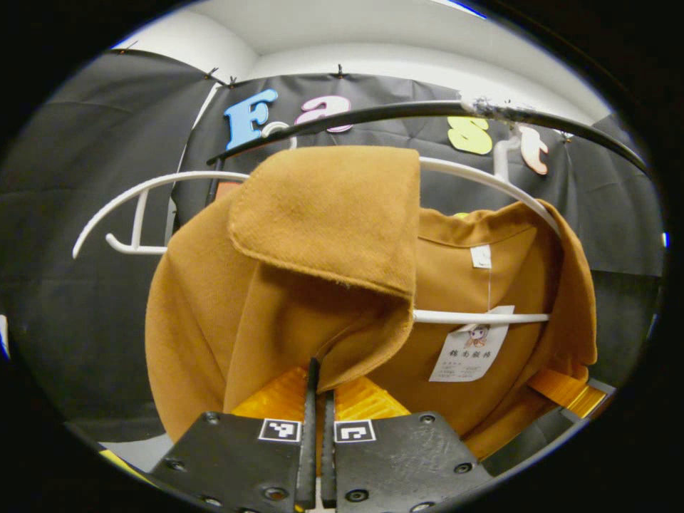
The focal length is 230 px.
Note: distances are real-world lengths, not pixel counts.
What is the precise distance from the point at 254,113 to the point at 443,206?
80.2 cm

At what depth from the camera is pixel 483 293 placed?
0.124m

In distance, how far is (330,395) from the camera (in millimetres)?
87

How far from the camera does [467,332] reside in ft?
0.409

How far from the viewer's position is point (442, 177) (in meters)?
0.622

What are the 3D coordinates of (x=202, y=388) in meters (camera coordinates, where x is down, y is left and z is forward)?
(0.094, 0.085, 0.099)

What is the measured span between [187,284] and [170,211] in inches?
33.69

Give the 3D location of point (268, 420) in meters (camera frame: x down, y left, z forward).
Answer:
(0.066, 0.024, 0.057)

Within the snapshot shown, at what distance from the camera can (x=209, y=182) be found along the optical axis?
0.689 m

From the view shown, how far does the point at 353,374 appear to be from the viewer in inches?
3.46

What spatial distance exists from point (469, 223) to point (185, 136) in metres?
1.026

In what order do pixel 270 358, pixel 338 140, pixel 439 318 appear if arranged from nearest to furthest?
pixel 270 358 < pixel 439 318 < pixel 338 140

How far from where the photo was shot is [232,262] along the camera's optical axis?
0.093 m

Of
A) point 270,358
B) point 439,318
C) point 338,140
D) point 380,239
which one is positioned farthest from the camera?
point 338,140

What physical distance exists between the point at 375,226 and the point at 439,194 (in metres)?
0.656

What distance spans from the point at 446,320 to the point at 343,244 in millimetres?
91

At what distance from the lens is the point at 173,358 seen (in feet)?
0.298

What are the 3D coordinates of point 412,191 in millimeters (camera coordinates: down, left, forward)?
(-28, -27, 81)

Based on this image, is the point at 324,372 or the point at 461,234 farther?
the point at 461,234

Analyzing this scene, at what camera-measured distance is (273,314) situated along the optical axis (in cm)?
9.0

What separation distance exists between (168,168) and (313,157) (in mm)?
899

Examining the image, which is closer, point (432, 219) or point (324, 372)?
point (324, 372)
